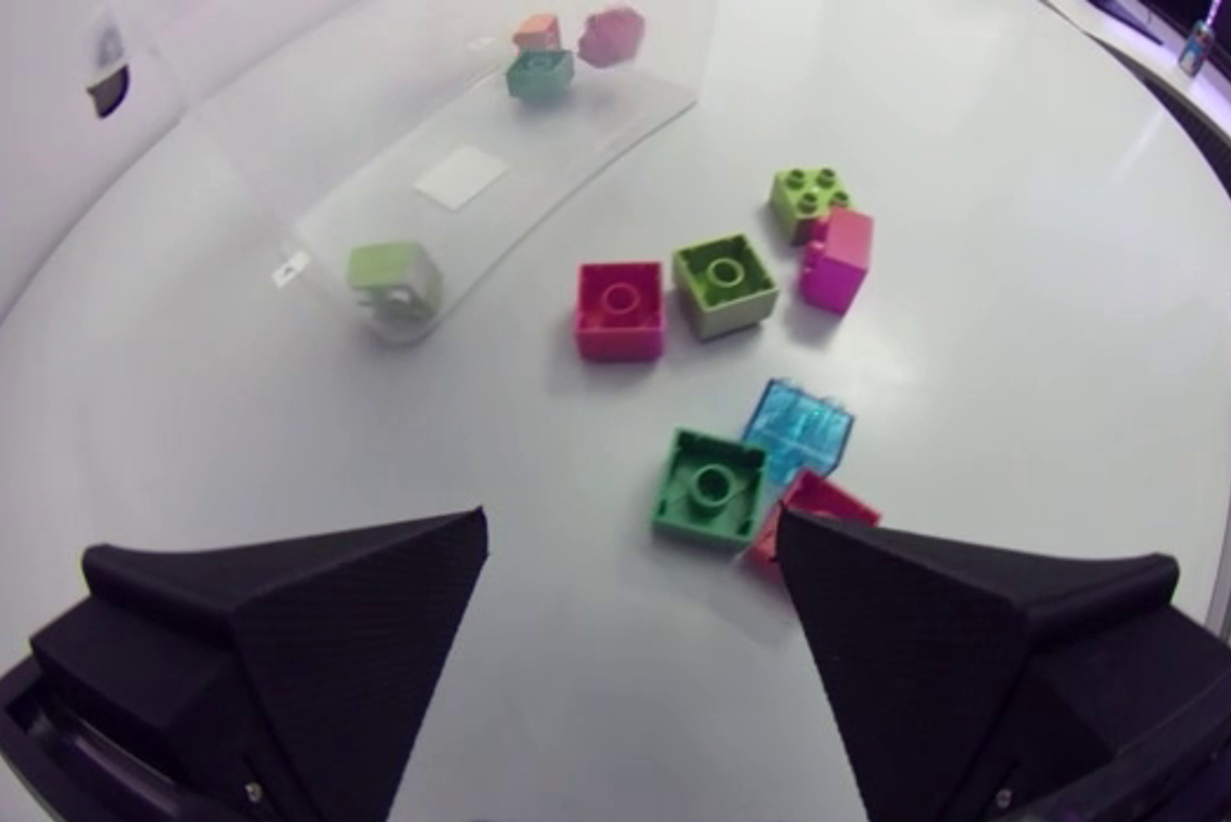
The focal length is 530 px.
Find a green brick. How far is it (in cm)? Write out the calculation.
Position in the image: (712, 479)
Opposite edges: (662, 478), (756, 500)
Size in the image = √((756 − 662)² + (500 − 478)²) = 97 px
Real size ≈ 3.2 cm
Distance from the camera = focal length × real size ÷ size in the image = 530 × 3.2 ÷ 97 = 17.5 cm
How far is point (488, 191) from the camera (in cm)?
25.2
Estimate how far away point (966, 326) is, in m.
0.21
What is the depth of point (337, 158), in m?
0.25
